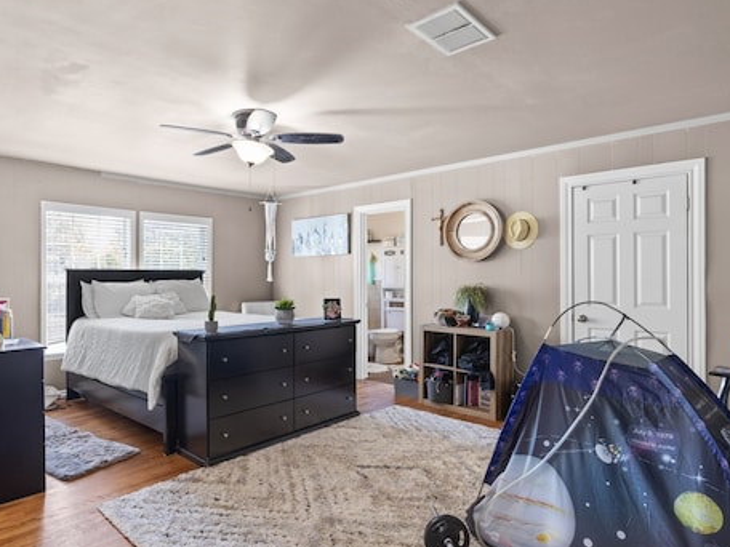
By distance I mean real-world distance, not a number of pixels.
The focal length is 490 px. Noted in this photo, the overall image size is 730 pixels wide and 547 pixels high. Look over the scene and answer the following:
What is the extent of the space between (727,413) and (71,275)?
16.5 ft

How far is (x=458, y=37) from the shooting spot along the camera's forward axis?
2.36 m

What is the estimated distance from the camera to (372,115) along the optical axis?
3.49 m

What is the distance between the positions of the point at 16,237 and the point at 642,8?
5119mm

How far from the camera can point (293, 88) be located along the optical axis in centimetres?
291

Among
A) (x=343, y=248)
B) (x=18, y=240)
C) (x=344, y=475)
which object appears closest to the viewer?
(x=344, y=475)

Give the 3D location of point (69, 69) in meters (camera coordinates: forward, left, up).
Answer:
(2.53, 1.65, 1.14)

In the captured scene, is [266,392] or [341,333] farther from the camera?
[341,333]

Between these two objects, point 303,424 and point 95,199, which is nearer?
point 303,424

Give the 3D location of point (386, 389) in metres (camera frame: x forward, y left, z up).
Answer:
(5.46, -0.21, -1.28)

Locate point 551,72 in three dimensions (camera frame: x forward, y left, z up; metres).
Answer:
(2.85, -1.02, 1.12)

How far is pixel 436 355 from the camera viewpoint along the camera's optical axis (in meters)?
4.93

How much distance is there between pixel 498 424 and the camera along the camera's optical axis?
167 inches

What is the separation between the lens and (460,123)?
377 cm

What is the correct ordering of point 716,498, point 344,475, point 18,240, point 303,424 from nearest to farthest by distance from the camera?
point 716,498
point 344,475
point 303,424
point 18,240

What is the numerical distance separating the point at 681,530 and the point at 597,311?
2641 mm

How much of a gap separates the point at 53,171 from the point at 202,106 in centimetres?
263

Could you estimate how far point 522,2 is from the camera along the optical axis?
2.09 meters

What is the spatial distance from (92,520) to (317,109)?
9.10 ft

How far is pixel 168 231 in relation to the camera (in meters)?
5.73

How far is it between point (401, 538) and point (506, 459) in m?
0.62

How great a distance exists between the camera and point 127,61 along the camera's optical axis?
247 cm

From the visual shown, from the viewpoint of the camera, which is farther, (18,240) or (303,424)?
(18,240)
